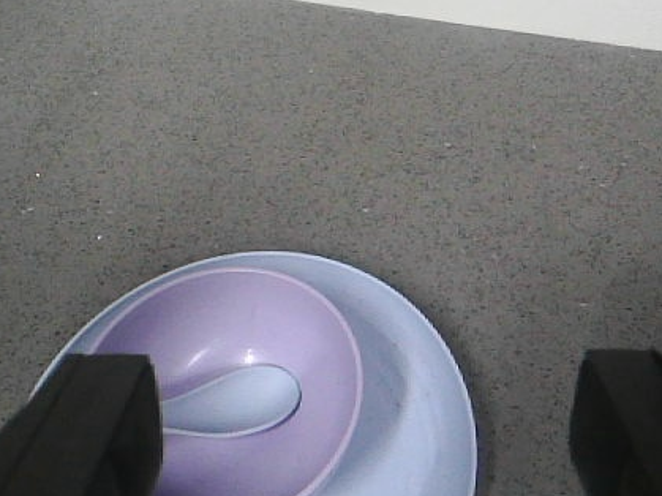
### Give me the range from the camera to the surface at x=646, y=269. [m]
Around 0.457 metres

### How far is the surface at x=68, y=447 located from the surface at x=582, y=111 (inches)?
Around 20.3 inches

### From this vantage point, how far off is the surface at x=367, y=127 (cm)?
Around 55.3 centimetres

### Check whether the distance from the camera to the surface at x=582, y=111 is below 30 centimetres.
No

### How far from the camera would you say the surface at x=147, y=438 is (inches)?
Around 4.2 inches

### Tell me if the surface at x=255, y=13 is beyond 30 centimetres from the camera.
Yes

